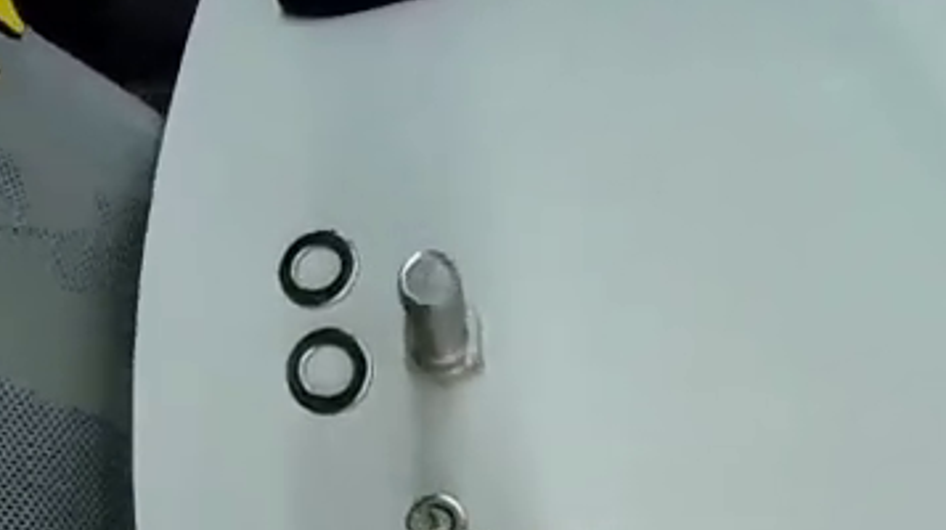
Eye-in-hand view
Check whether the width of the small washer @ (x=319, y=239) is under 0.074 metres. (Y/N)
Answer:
Y
